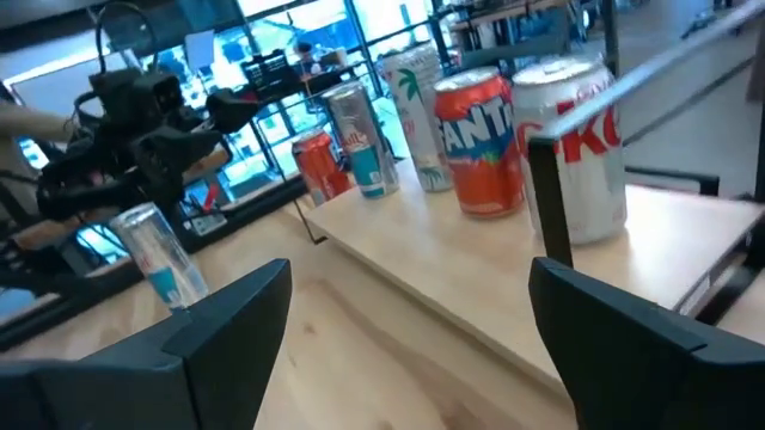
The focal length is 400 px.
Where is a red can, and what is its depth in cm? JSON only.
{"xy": [328, 183], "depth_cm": 59.0}
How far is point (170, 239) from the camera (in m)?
0.470
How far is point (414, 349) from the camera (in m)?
0.313
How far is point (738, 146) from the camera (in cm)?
190.8
